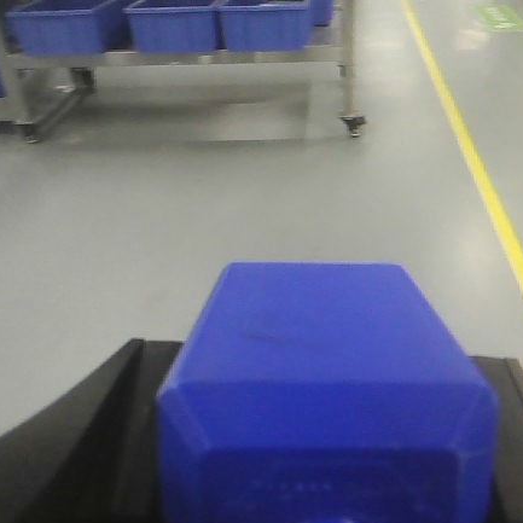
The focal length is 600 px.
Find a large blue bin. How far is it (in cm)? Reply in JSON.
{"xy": [327, 416], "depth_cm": 7.5}
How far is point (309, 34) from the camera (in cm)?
236.6
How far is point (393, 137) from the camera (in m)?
2.528
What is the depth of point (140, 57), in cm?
238.6
